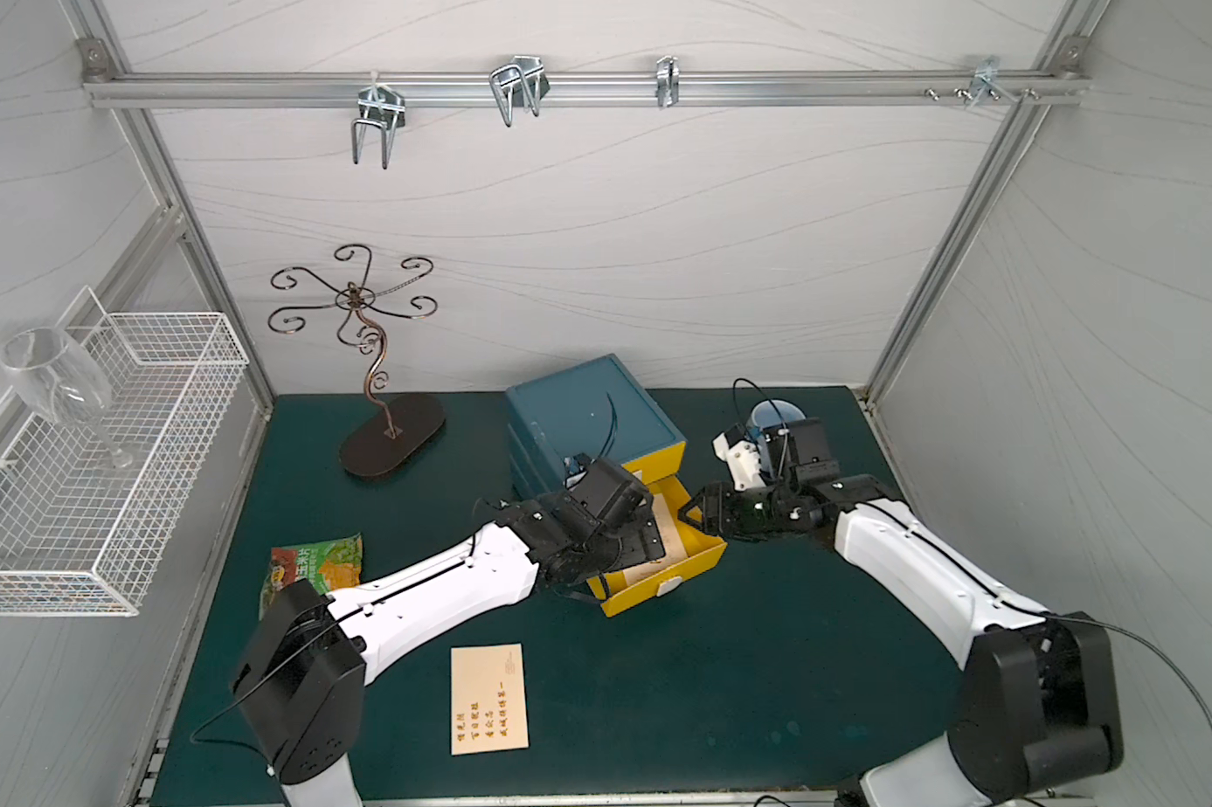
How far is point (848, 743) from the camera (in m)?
0.839
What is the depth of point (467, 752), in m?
0.820
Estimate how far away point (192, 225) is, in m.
0.964
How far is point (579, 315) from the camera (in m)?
1.152
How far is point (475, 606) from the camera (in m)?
0.543
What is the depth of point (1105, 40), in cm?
77.3
